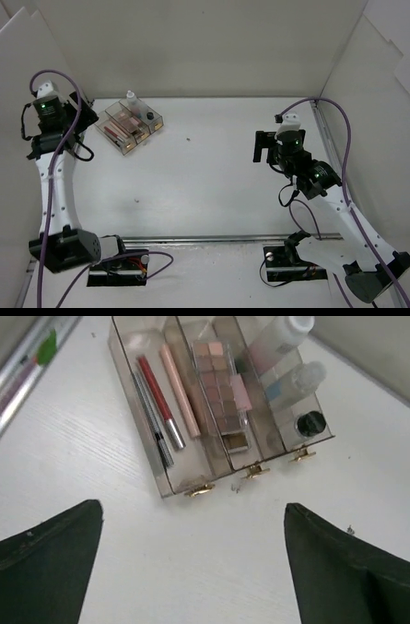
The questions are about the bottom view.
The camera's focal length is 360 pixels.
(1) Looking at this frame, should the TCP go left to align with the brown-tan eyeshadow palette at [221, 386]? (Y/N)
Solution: N
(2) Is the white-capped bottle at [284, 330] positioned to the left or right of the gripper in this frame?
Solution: right
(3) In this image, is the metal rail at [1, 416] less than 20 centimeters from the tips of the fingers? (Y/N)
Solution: N
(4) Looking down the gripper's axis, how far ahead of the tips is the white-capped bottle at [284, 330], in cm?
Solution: ~30.0 centimeters
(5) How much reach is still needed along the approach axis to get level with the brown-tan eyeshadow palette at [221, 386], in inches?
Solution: ~11.9 inches
